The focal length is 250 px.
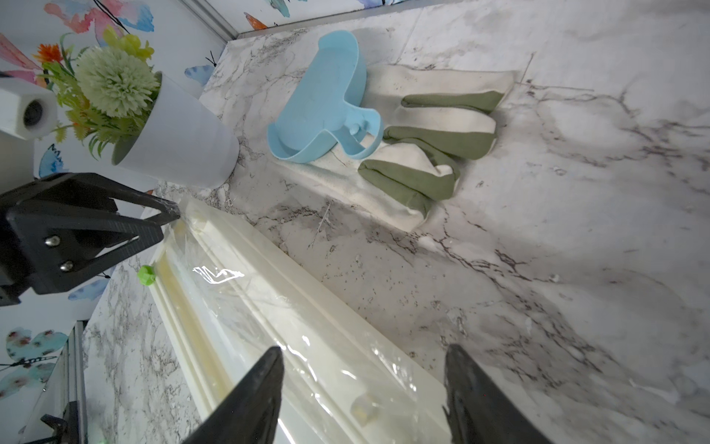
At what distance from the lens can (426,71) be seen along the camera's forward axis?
0.231m

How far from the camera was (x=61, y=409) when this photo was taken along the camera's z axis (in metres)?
0.471

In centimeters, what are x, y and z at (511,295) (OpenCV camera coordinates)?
(9.5, 4.3, 15.2)

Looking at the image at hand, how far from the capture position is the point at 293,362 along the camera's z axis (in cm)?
13.2

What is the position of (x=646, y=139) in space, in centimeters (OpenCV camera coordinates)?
(16.2, -4.2, 13.9)

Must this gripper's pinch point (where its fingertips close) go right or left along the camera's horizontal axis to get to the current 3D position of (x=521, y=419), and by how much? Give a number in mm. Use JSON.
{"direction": "right", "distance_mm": 41}

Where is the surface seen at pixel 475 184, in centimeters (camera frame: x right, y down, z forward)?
(8.7, -2.4, 18.2)

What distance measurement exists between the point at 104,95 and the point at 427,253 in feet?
1.133

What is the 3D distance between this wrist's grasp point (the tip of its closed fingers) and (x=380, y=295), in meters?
0.104

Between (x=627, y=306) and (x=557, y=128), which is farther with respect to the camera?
(x=557, y=128)

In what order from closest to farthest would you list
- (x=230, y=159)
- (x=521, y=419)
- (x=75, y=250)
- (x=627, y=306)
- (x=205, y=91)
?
(x=521, y=419) → (x=627, y=306) → (x=75, y=250) → (x=230, y=159) → (x=205, y=91)

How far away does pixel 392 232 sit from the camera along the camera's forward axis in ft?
0.679

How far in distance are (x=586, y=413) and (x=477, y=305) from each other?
0.064 m

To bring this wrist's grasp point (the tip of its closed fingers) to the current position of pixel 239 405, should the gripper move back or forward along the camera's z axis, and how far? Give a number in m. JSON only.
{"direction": "back", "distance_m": 0.028}

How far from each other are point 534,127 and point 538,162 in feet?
0.082

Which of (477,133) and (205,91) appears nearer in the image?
(477,133)

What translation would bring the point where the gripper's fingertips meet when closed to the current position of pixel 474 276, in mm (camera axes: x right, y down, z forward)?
(78, -16, 70)

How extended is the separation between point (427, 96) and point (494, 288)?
0.492ft

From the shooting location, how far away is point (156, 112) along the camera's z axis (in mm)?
284

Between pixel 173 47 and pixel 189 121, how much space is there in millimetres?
383

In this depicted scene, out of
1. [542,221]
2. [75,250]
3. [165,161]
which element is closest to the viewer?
[542,221]

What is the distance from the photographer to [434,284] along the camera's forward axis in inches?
6.98

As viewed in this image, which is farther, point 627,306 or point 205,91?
point 205,91

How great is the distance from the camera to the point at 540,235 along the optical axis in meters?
0.152

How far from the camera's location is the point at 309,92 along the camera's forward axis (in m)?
0.309

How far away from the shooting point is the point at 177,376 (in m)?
0.312

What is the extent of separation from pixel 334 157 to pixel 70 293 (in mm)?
733
